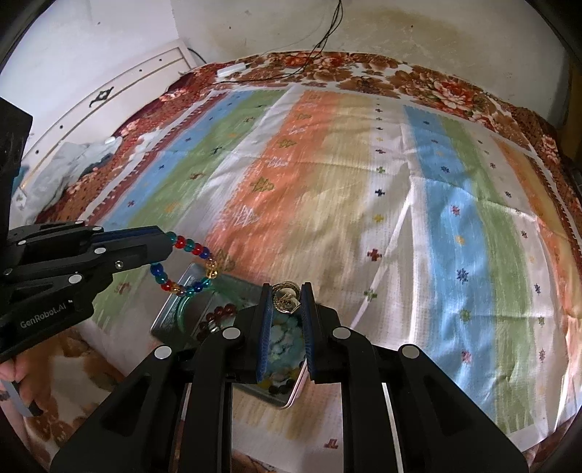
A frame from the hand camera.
true distance point (x=461, y=314) to point (x=433, y=178) (inches):
9.5
point (x=368, y=81) distance from point (x=321, y=403) (inches):
35.2
Euclidean distance point (x=309, y=48) to point (x=259, y=343) (inches):
44.4
point (x=309, y=48) depth from viewpoint (inches):
29.2
depth reading for point (x=249, y=378) (inches):
2.5
